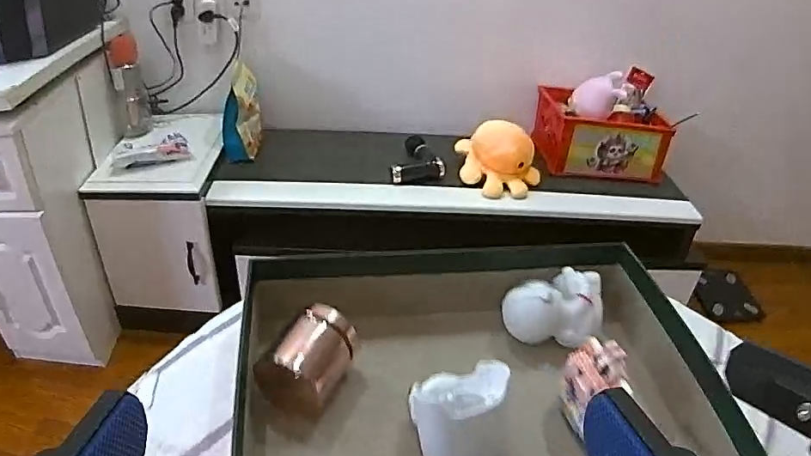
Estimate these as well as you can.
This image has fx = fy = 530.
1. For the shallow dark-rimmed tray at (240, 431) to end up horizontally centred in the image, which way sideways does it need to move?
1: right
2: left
1: right
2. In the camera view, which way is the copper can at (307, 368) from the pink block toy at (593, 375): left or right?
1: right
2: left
2: left
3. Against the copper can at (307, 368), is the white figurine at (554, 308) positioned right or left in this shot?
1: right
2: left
1: right
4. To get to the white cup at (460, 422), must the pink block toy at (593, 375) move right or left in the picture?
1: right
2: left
2: left
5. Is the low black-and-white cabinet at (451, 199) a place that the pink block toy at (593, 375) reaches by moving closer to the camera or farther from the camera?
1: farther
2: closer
1: farther
